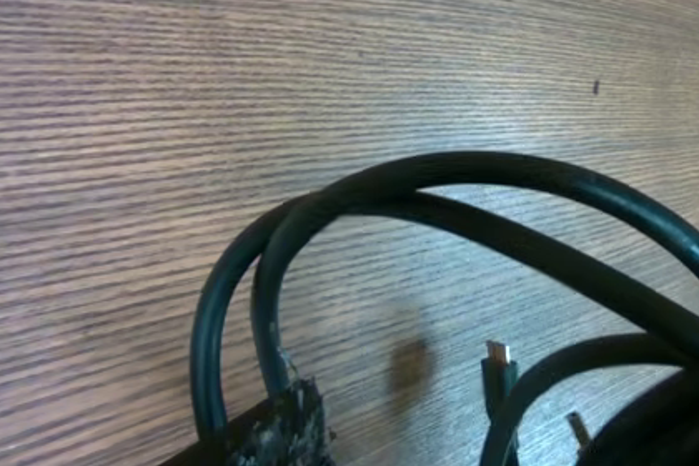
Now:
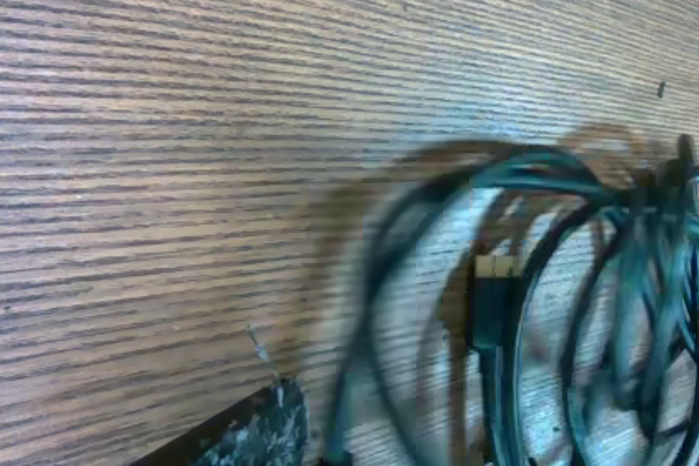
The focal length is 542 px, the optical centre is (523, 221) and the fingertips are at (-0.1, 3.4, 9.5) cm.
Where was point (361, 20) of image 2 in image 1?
[327, 71]
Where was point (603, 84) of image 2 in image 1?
[542, 90]
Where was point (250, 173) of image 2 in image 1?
[252, 206]
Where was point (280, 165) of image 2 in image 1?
[274, 197]
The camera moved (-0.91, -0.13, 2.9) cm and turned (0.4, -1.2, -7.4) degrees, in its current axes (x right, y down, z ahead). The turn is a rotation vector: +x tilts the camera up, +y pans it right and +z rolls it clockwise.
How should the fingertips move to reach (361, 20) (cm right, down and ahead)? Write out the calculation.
In image 1: (327, 71)
Lens distortion: small
Corrected for the turn = (327, 71) rotated by (-0.4, 1.2, 7.4) degrees = (361, 53)
Shift in y = 53 - 20 = 33 px
Pixels from centre = 53 - 221 = -168 px
Depth = (focal length × move down - pixels from centre × move ahead) / shift = (542 × (-0.13) - (-168) × 2.9) / 33 = (-70.46 - (-487.2)) / 33 = 416.74 / 33 = 12.6 cm
Right of the camera = (x - centre x) × depth / focal length = (361 - 523) × 12.6 / 542 = -3.8 cm
Down from the camera = (y - centre y) × depth / focal length = (20 - 221) × 12.6 / 542 = -4.7 cm
From the fingertips = (right, down, depth) - fingertips = (-3.8, -4.7, 12.6) - (-0.1, 3.4, 9.5) = (-3.7, -8.1, 3.1) cm
Between the fingers? no
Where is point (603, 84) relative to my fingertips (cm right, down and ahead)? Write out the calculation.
In image 1: (542, 90)
Lens distortion: small
Corrected for the turn = (542, 90) rotated by (-0.4, 1.2, 7.4) degrees = (570, 98)
Shift in x = 570 - 603 = -33 px
Pixels from centre = 570 - 523 = 47 px
Depth = (focal length × move right - pixels from centre × move ahead) / shift = (542 × (-0.91) - 47 × 2.9) / (-33) = (-493.22 - 136.3) / (-33) = -629.52 / (-33) = 19.1 cm
Right of the camera = (x - centre x) × depth / focal length = (603 - 523) × 19.1 / 542 = 2.8 cm
Down from the camera = (y - centre y) × depth / focal length = (84 - 221) × 19.1 / 542 = -4.8 cm
From the fingertips = (right, down, depth) - fingertips = (2.8, -4.8, 19.1) - (-0.1, 3.4, 9.5) = (2.9, -8.2, 9.6) cm
Between the fingers? no
